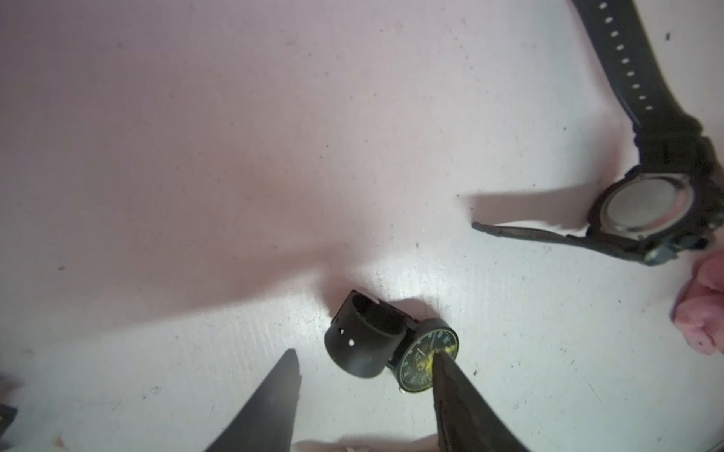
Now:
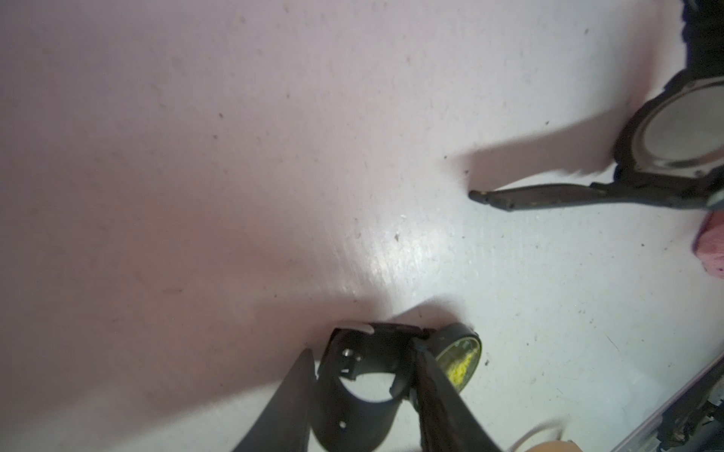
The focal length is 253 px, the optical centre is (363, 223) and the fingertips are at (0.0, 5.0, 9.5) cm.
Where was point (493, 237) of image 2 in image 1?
[488, 262]
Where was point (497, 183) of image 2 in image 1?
[493, 220]
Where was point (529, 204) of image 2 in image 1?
[512, 234]
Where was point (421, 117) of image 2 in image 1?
[444, 167]
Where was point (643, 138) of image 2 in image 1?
[607, 208]
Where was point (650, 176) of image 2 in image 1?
[610, 236]
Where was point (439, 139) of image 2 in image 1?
[455, 183]
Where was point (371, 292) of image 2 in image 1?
[392, 281]
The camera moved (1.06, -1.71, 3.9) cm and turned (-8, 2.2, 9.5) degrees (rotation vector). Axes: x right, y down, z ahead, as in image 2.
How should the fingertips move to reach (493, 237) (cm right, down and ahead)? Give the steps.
In image 1: (488, 262)
Lens distortion: small
Corrected for the turn = (488, 262) rotated by (8, -2.2, -9.5) degrees = (477, 206)
Parallax in y = 206 - 237 = -31 px
Pixels from centre = 206 - 223 = -17 px
Depth = (focal length · move down - pixels from centre · move ahead) / parallax = (253 · (-1.71) - (-17) · 3.9) / (-31) = (-432.63 - (-66.3)) / (-31) = -366.33 / (-31) = 11.8 cm
Right of the camera = (x - centre x) · depth / focal length = (493 - 363) · 11.8 / 253 = 6.1 cm
Down from the camera = (y - centre y) · depth / focal length = (237 - 223) · 11.8 / 253 = 0.7 cm
Offset = (right, down, depth) - fingertips = (6.1, 0.7, 11.8) - (0.0, 5.0, 9.5) = (6.1, -4.3, 2.3) cm
Between the fingers? no
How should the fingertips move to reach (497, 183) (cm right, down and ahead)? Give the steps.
In image 1: (493, 220)
Lens distortion: small
Corrected for the turn = (493, 220) rotated by (8, -2.2, -9.5) degrees = (478, 164)
Parallax in x = 478 - 497 = -19 px
Pixels from centre = 478 - 363 = 115 px
Depth = (focal length · move right - pixels from centre · move ahead) / parallax = (253 · 1.06 - 115 · 3.9) / (-19) = (268.18 - 448.5) / (-19) = -180.32 / (-19) = 9.5 cm
Right of the camera = (x - centre x) · depth / focal length = (497 - 363) · 9.5 / 253 = 5.0 cm
Down from the camera = (y - centre y) · depth / focal length = (183 - 223) · 9.5 / 253 = -1.5 cm
Offset = (right, down, depth) - fingertips = (5.0, -1.5, 9.5) - (0.0, 5.0, 9.5) = (5.0, -6.5, 0.0) cm
Between the fingers? no
